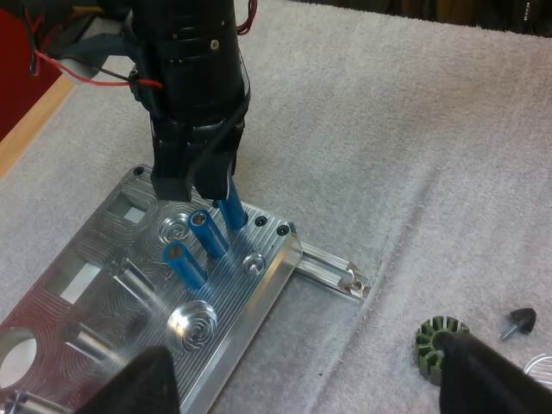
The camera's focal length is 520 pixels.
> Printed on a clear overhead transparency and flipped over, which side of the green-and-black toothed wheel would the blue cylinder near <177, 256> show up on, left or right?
right
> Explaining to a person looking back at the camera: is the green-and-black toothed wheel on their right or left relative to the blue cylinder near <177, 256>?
left
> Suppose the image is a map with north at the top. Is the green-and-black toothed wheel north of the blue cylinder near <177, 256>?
no
